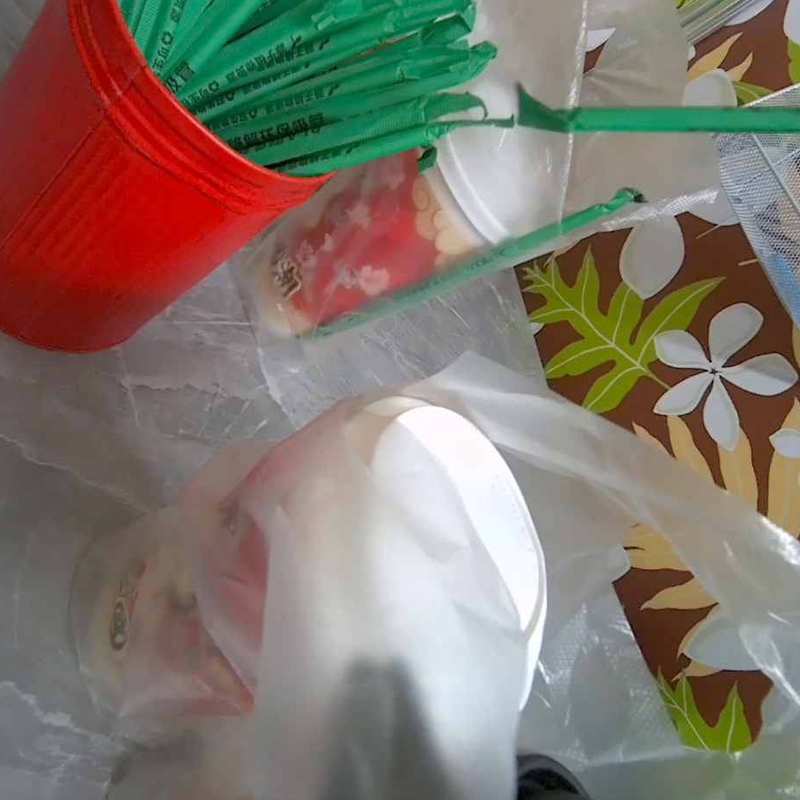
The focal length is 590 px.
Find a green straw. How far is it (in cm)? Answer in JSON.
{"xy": [527, 246], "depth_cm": 29.6}
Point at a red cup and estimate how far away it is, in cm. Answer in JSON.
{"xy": [98, 202], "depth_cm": 20.3}
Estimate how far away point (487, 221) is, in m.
0.29
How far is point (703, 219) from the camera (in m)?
0.70
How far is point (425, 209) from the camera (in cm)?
29.8
